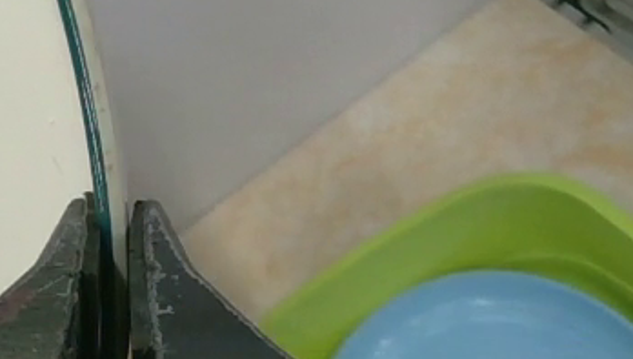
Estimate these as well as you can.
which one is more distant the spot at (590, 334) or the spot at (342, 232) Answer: spot at (342, 232)
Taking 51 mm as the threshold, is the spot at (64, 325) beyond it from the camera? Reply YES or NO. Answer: YES
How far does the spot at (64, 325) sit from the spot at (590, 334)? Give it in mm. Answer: 433
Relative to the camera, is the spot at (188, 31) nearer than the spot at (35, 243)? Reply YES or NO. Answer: NO
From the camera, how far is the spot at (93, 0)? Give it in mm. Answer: 485
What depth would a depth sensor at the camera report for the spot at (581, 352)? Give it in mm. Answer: 478
